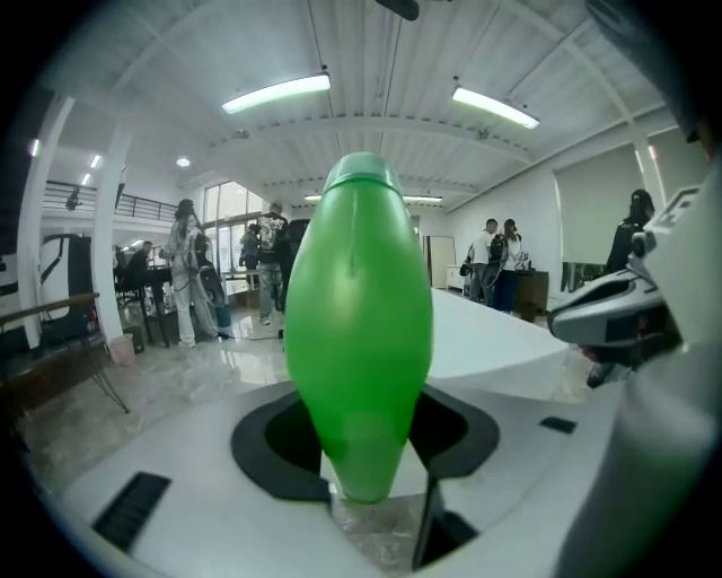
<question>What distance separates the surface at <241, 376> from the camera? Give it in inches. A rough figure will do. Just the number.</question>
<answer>41</answer>
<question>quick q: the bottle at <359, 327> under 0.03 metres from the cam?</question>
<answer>no</answer>
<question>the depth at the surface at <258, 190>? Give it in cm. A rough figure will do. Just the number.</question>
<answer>347</answer>
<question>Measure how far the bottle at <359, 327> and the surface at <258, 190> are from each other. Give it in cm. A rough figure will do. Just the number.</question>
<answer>493</answer>
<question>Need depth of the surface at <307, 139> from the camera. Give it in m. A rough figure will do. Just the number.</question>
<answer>2.17</answer>
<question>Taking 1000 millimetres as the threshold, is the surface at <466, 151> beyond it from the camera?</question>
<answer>yes</answer>
